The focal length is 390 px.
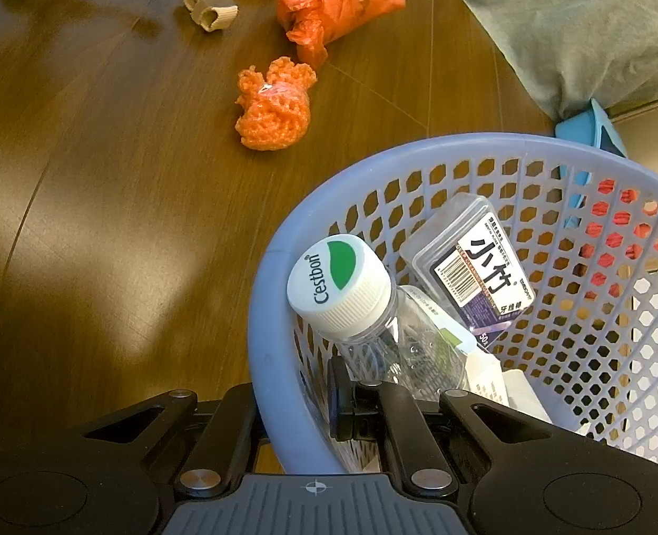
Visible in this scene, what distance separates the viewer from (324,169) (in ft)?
0.982

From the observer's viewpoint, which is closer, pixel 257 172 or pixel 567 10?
pixel 257 172

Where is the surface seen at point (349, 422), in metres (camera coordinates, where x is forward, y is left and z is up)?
(0.091, -0.005, -0.038)

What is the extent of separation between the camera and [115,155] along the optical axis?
0.214 meters

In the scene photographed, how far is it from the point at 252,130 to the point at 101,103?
10.5 centimetres

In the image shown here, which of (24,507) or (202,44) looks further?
(202,44)

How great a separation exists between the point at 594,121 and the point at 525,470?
0.703 m

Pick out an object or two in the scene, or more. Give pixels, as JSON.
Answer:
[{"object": "labelled packet", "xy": [474, 264]}, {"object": "capped bottle", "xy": [342, 286]}, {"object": "lilac basket", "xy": [422, 149]}]

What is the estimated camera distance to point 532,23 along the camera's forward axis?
0.510 metres

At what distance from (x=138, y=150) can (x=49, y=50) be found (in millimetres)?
110

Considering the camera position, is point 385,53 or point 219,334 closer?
point 219,334

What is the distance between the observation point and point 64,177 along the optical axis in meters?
0.195

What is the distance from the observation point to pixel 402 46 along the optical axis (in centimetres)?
38.9

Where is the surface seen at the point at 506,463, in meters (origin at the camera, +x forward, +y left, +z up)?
(0.060, -0.033, -0.035)

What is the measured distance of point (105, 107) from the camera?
213mm

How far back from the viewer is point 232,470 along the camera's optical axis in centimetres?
5.9

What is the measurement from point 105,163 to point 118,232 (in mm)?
46

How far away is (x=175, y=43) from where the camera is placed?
0.245 meters
